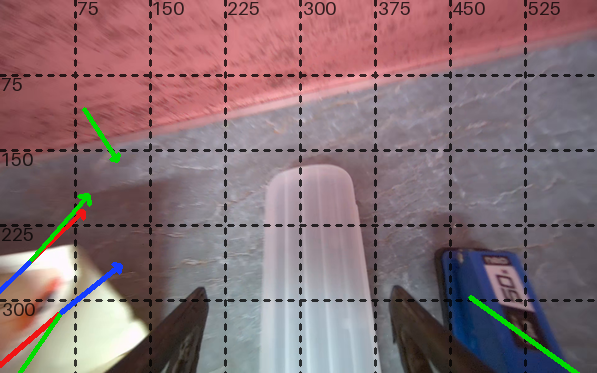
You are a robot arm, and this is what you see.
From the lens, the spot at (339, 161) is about 7.8 inches away.
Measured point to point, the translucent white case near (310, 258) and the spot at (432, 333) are 3.7 inches apart.
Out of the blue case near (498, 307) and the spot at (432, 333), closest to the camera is the spot at (432, 333).
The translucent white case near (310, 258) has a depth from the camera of 6.1 inches.
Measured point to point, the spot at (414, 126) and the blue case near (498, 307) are 5.5 inches apart.
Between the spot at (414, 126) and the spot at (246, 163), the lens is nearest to the spot at (414, 126).
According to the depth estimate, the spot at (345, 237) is 6.2 inches from the camera.
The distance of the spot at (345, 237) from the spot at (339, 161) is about 2.8 inches.
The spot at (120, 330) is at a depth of 6.0 inches.
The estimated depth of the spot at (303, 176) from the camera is 7.0 inches.
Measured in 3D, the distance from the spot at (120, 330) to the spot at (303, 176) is 6.8 inches.
